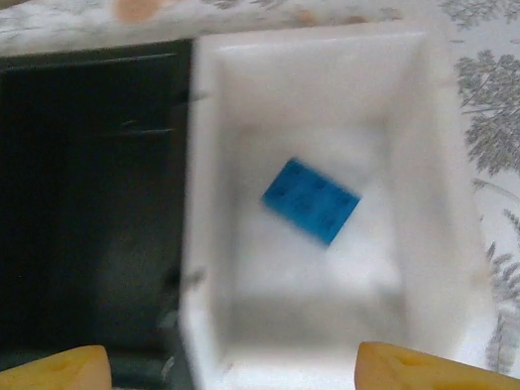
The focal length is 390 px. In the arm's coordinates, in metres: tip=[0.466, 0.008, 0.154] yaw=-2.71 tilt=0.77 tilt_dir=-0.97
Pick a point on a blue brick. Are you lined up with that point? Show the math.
Blue brick: at (306, 196)
Where the gripper would land if lowered vertically: (263, 352)
Offset right in the picture ≈ 0.027 m
Offset up in the picture ≈ 0.085 m
Picture right, in the arm's axes = (cos(yaw), sin(yaw)) = (cos(-2.71), sin(-2.71)) = (-0.908, -0.418)
Picture up, in the arm's axes = (-sin(yaw), cos(yaw)) = (0.418, -0.908)
Move = offset right · picture right + offset up · picture up = 0.027 · (-0.908, -0.418) + 0.085 · (0.418, -0.908) = (0.011, -0.088) m
Goal = tip + move = (0.466, 0.008) + (0.011, -0.088) = (0.477, -0.080) m
Distance to move = √(0.011² + (-0.088)²) = 0.089 m
Lined up (within 0.02 m)? 0.089 ≥ 0.02, so no
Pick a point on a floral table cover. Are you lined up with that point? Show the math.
Floral table cover: at (490, 17)
Where the gripper would land if lowered vertically: (263, 352)
Offset right in the picture ≈ 0.163 m
Offset up in the picture ≈ 0.213 m
Picture right, in the arm's axes = (cos(yaw), sin(yaw)) = (cos(-2.71), sin(-2.71)) = (-0.908, -0.418)
Picture up, in the arm's axes = (-sin(yaw), cos(yaw)) = (0.418, -0.908)
Move = offset right · picture right + offset up · picture up = 0.163 · (-0.908, -0.418) + 0.213 · (0.418, -0.908) = (-0.059, -0.262) m
Goal = tip + move = (0.466, 0.008) + (-0.059, -0.262) = (0.407, -0.254) m
Distance to move = √((-0.059)² + (-0.262)²) = 0.269 m
Lined up (within 0.02 m)? 0.269 ≥ 0.02, so no
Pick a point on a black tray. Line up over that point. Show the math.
Black tray: at (65, 261)
Where the gripper would land if lowered vertically: (263, 352)
Offset right in the picture ≈ -0.132 m
Offset up in the picture ≈ 0.058 m
Picture right, in the arm's axes = (cos(yaw), sin(yaw)) = (cos(-2.71), sin(-2.71)) = (-0.908, -0.418)
Picture up, in the arm's axes = (-sin(yaw), cos(yaw)) = (0.418, -0.908)
Move = offset right · picture right + offset up · picture up = -0.132 · (-0.908, -0.418) + 0.058 · (0.418, -0.908) = (0.144, 0.003) m
Goal = tip + move = (0.466, 0.008) + (0.144, 0.003) = (0.610, 0.011) m
Distance to move = √(0.144² + 0.003²) = 0.144 m
Lined up to begin with (within 0.02 m)? 0.144 ≥ 0.02, so no
